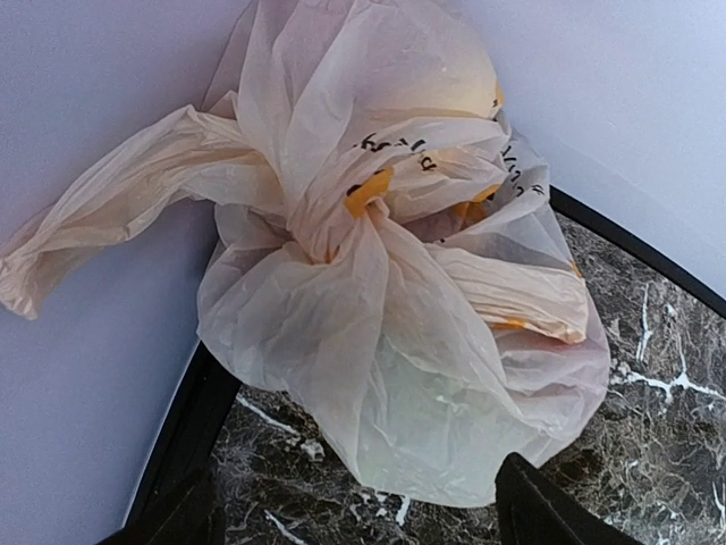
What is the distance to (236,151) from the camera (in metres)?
0.134

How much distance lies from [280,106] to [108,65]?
0.062m

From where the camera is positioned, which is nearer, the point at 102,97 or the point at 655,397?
the point at 102,97

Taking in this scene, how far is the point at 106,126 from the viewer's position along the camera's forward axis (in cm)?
10.9

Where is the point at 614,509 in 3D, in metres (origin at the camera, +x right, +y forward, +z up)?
(0.214, 0.228, -0.192)

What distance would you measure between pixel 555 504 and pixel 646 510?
0.311 m

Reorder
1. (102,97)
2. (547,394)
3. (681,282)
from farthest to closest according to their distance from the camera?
1. (681,282)
2. (547,394)
3. (102,97)

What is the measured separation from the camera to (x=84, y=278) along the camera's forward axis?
0.416 ft

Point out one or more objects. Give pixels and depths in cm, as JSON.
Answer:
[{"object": "creased plastic bag", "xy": [397, 363], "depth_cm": 13.4}]

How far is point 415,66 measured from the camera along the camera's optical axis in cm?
14.3

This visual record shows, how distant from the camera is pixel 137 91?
0.115 metres

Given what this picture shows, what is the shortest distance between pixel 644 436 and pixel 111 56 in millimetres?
413

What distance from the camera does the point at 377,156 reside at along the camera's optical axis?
0.420 ft

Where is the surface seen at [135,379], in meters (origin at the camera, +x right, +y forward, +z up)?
(-0.121, 0.188, -0.059)

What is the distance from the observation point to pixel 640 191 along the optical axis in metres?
0.256

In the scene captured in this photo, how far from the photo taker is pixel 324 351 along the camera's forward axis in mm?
128

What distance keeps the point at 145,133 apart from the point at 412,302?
10.8 cm

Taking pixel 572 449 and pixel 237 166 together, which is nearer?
pixel 237 166
